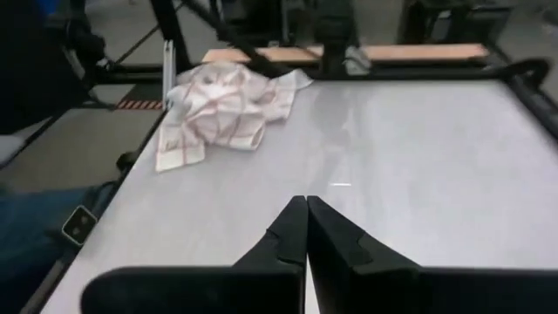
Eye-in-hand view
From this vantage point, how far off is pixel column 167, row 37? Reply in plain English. The distance from the camera to pixel column 167, row 37 is 62.5 centimetres.
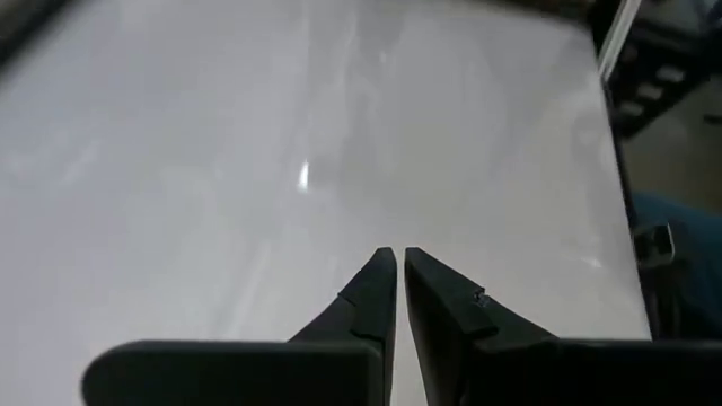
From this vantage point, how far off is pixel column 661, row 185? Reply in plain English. The distance from the camera to pixel column 661, row 185 is 150.8 centimetres.
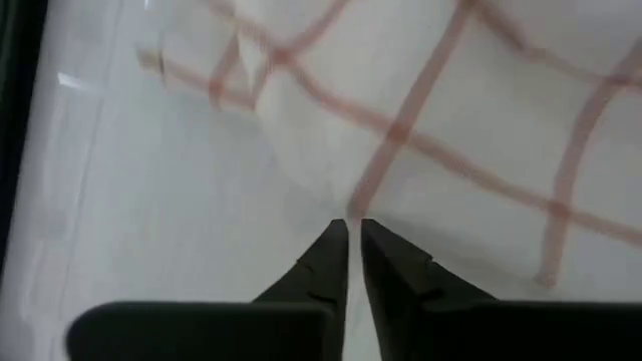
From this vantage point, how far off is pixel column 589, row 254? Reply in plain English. The distance from the camera to pixel column 589, row 254 is 12.4 centimetres.
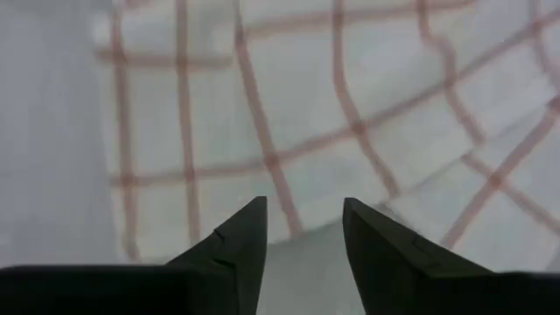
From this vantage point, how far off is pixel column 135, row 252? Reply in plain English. The distance from the camera to pixel column 135, row 252 is 16.1 centimetres.
